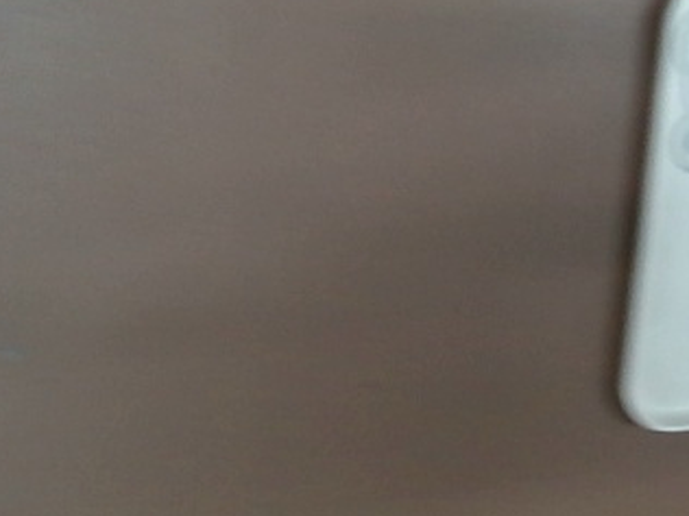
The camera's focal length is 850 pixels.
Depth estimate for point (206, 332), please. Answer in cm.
I'd estimate 44.3 centimeters.

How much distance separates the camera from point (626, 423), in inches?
Close to 19.3 inches.

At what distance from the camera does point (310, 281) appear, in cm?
Approximately 44.3 centimeters.

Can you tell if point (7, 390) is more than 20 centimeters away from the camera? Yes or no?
yes

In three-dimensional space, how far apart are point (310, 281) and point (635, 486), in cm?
Straight line: 24.3 centimeters.

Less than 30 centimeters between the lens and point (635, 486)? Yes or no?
no

